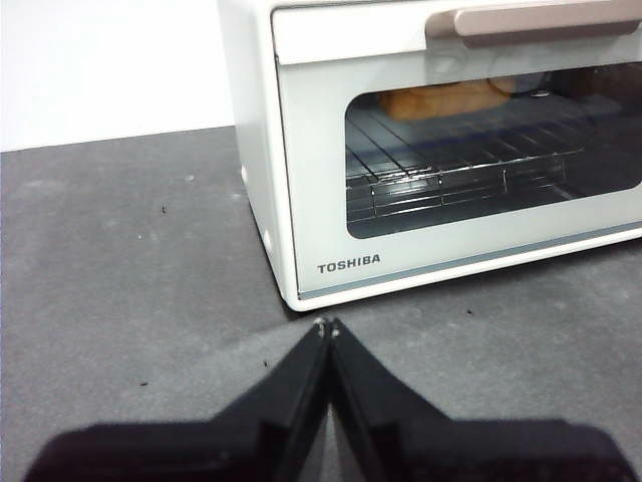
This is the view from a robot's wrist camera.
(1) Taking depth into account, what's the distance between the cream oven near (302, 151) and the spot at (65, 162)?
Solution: 47.4 cm.
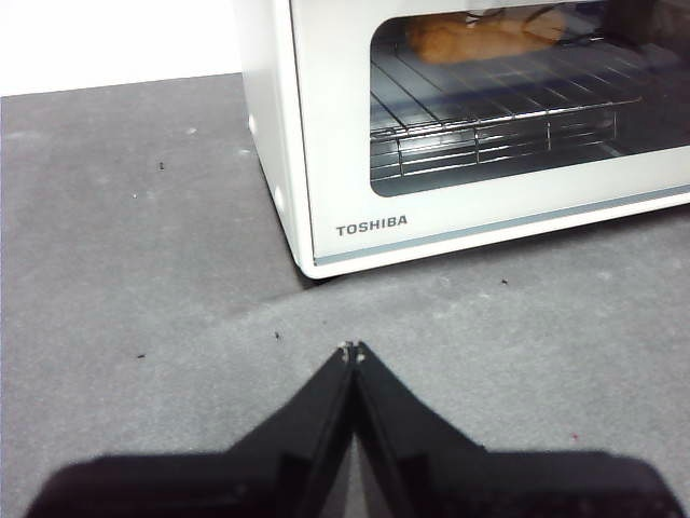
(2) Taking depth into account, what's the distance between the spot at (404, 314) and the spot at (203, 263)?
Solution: 14.0 cm.
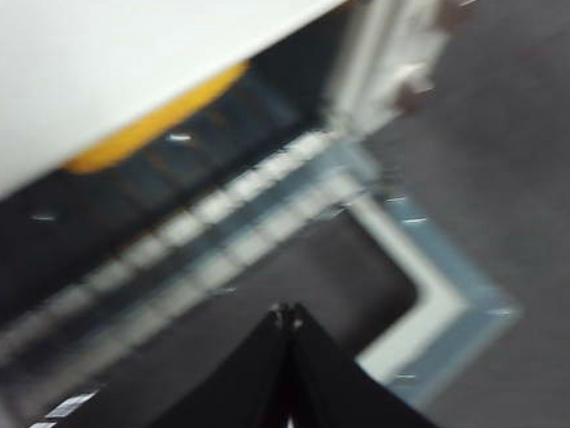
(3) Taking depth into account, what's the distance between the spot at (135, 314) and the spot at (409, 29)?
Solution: 23.8 cm.
